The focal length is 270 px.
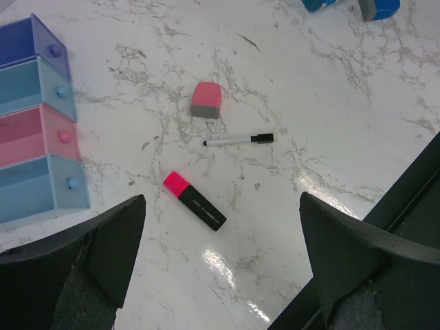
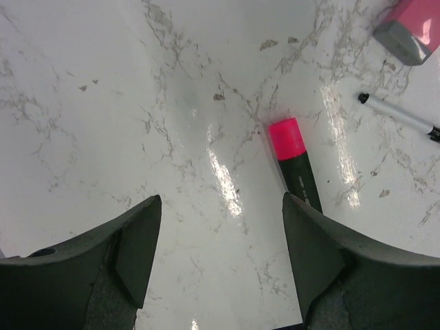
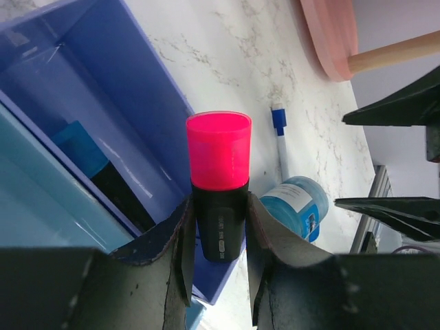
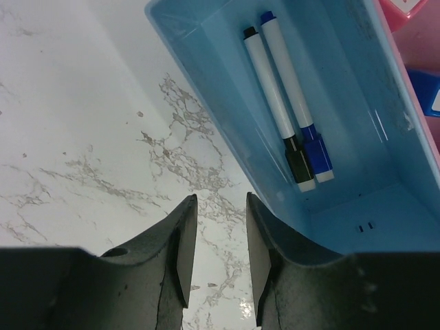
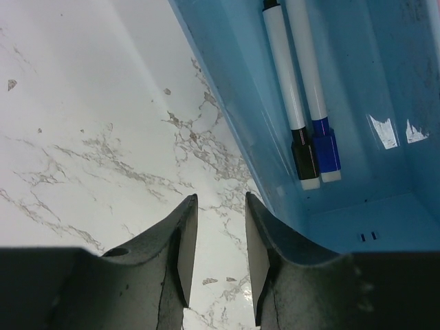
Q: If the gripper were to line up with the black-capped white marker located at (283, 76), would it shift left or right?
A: Right
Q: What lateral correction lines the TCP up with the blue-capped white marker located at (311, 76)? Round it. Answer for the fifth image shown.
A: Right 5 cm
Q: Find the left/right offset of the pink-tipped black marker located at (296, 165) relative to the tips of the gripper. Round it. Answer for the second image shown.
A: Right 7 cm
